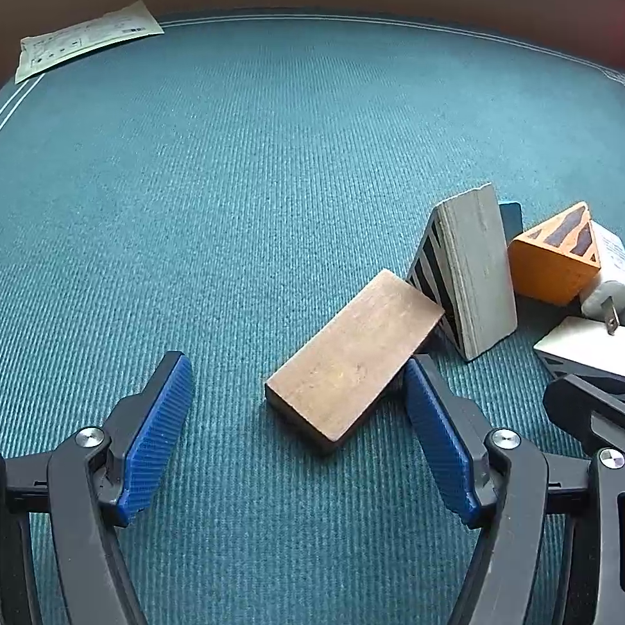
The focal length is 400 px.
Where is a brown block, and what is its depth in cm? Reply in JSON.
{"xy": [325, 389], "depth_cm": 10.9}
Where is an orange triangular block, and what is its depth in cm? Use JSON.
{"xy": [552, 258], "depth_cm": 12.5}
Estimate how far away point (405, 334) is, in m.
0.121
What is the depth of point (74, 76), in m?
0.261
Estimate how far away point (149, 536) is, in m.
0.090
